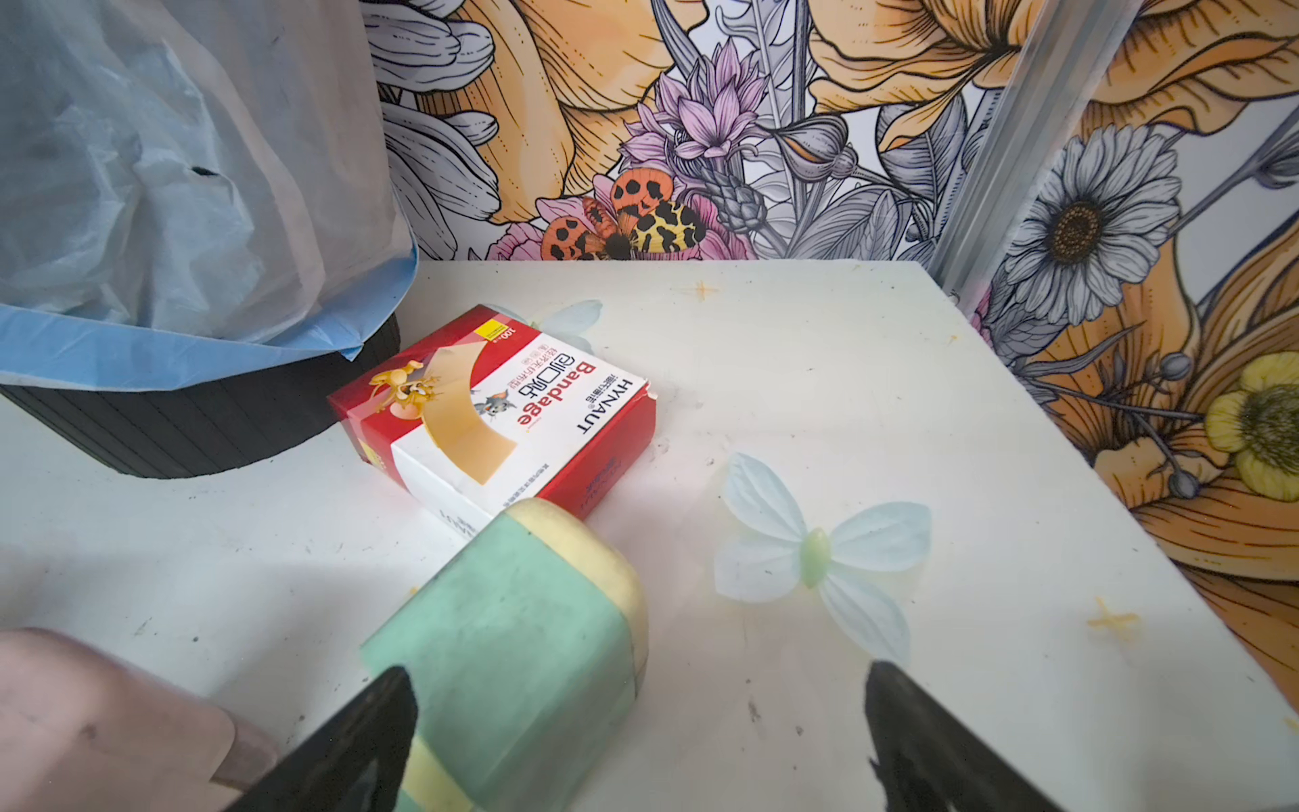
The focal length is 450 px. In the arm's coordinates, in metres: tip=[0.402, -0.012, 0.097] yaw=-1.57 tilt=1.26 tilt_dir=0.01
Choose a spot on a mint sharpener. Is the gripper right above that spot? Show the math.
Mint sharpener: at (513, 632)
Spot straight below the gripper: (645, 781)
Gap right in the picture ≈ -0.032 m
Gap up in the picture ≈ 0.015 m
Picture right, in the arm's axes = (cos(yaw), sin(yaw)) = (cos(-1.57), sin(-1.57)) = (0.001, -1.000)
Picture up, in the arm's axes = (-sin(yaw), cos(yaw)) = (1.000, 0.001)
Move = gap right * picture right + gap up * picture up = -0.032 * (0.001, -1.000) + 0.015 * (1.000, 0.001) = (0.015, 0.032) m
Target = tip + move = (0.402, -0.012) + (0.015, 0.032) = (0.417, 0.020) m
Distance to move = sqrt(0.015^2 + 0.032^2) = 0.035 m
Lined up (within 0.02 m)? 0.035 >= 0.02, so no
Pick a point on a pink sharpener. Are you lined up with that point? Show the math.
Pink sharpener: at (105, 716)
Spot straight below the gripper: (645, 781)
Gap right in the picture ≈ -0.128 m
Gap up in the picture ≈ -0.002 m
Picture right, in the arm's axes = (cos(yaw), sin(yaw)) = (cos(-1.57), sin(-1.57)) = (0.001, -1.000)
Picture up, in the arm's axes = (-sin(yaw), cos(yaw)) = (1.000, 0.001)
Move = gap right * picture right + gap up * picture up = -0.128 * (0.001, -1.000) + (-0.002) * (1.000, 0.001) = (-0.002, 0.128) m
Target = tip + move = (0.402, -0.012) + (-0.002, 0.128) = (0.400, 0.116) m
Distance to move = sqrt((-0.002)^2 + 0.128^2) = 0.128 m
Lined up (within 0.02 m)? 0.128 >= 0.02, so no
